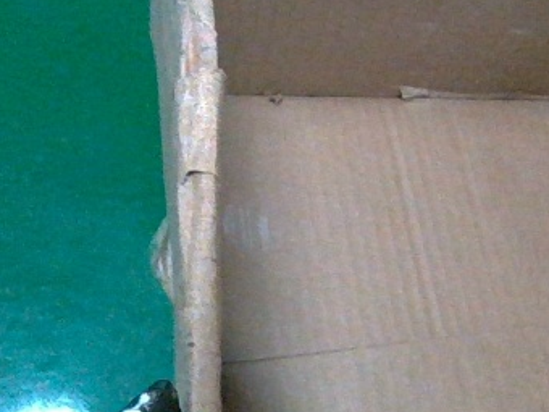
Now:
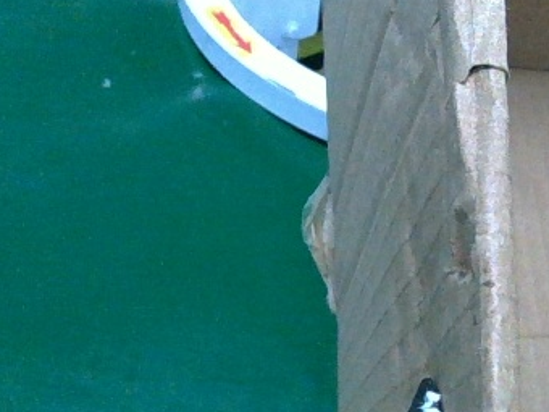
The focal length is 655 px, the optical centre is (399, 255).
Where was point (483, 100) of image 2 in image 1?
moved
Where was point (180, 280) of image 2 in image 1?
[24, 63]
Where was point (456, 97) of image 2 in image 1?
moved
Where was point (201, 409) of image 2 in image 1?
[72, 233]
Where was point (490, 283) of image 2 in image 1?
moved
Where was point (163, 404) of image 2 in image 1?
[19, 229]
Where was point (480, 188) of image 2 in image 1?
moved
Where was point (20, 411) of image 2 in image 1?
out of view
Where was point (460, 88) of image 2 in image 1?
moved
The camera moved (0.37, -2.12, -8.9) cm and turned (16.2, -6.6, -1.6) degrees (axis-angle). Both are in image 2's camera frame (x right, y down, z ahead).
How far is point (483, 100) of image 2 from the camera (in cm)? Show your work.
Match in image 1: it moved, so can't triangulate
Estimated depth ≈ 8.1 cm
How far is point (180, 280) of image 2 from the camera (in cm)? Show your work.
Match in image 1: (24, 63)
Lens distortion: small
Without the rotation = (24, 63) rotated by (-16.2, 6.6, 1.6) degrees = (134, 250)
Disparity in x = 134 − 180 = -46 px
Pixels from centre = 134 − 399 = -265 px
Depth = (focal length × move right − pixels from centre × move ahead) ÷ disparity = (655 × 0.37 − (-265) × (-8.9)) ÷ (-46) = (242.35 − 2358.5) ÷ (-46) = -2116.15 ÷ (-46) = 46.0 cm
